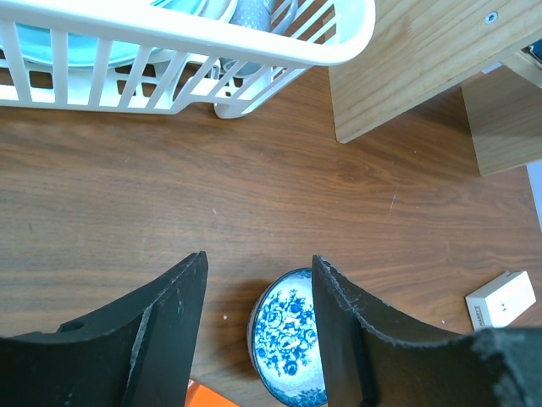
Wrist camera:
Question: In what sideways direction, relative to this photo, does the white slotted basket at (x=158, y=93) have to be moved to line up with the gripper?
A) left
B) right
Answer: B

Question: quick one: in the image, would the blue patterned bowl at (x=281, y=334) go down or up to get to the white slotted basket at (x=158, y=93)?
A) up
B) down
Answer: A

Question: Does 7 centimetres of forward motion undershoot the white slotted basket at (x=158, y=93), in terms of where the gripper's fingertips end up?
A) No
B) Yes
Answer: B

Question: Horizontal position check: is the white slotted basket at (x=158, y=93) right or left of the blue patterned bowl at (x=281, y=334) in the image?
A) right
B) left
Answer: B

